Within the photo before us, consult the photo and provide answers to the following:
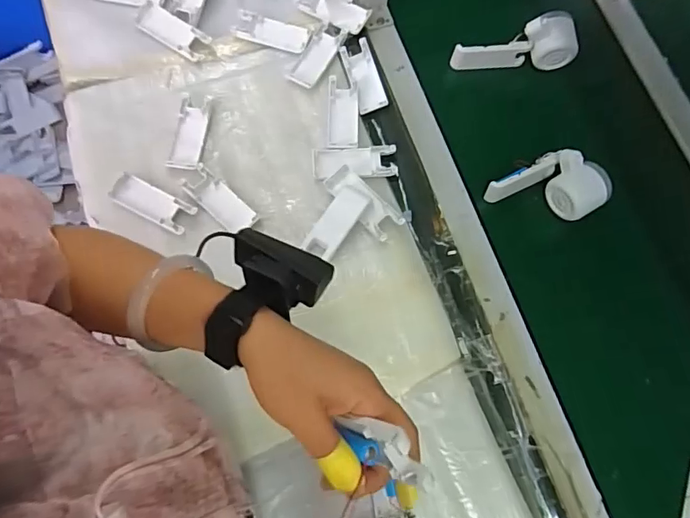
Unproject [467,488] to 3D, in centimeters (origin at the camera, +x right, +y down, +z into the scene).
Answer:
(13.1, 24.6, 53.4)

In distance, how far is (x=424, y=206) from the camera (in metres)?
0.623

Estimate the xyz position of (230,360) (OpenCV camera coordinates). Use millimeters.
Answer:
(-78, 69, 337)

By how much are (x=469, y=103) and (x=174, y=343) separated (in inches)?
24.56

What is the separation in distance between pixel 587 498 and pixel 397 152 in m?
0.449

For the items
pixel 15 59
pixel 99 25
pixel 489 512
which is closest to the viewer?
pixel 489 512

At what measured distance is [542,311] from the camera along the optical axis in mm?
642

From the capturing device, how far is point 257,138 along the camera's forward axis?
63.8cm

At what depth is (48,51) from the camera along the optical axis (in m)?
0.925

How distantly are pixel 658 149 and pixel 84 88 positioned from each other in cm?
84.2

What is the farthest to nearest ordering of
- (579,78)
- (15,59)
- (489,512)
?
(15,59)
(579,78)
(489,512)

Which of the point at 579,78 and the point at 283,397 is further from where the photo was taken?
the point at 579,78

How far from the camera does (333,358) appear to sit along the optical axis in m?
0.311

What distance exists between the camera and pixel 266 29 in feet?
2.231

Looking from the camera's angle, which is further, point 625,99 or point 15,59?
point 15,59

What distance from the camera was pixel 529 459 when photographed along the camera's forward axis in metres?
0.546

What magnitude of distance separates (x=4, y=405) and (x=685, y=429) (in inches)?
26.09

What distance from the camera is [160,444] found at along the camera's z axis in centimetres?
29.2

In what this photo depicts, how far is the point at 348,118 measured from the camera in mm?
642

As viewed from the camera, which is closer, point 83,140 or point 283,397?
point 283,397

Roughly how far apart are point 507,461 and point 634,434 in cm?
17.9

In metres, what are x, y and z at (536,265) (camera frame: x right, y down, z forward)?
(0.247, 0.009, 0.643)

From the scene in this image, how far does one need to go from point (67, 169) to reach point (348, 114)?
1.844 feet
